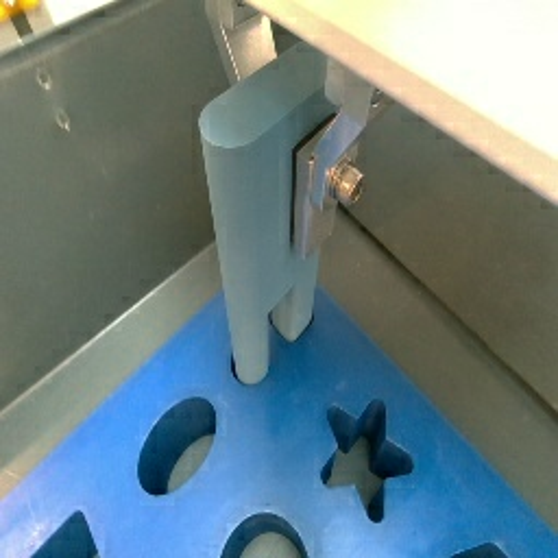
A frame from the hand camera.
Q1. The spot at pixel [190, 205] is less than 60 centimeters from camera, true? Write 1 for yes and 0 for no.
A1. 1

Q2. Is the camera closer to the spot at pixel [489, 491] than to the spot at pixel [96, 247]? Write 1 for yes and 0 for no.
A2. 1

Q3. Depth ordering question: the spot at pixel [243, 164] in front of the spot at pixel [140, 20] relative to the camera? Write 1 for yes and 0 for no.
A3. 1

